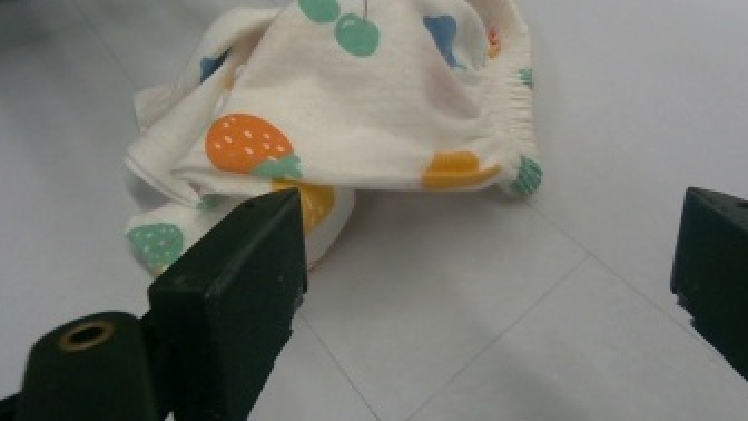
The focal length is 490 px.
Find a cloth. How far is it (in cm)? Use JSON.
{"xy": [352, 92], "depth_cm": 15.6}
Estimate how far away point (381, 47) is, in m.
0.16
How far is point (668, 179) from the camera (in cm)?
19.9
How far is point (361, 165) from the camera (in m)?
0.14
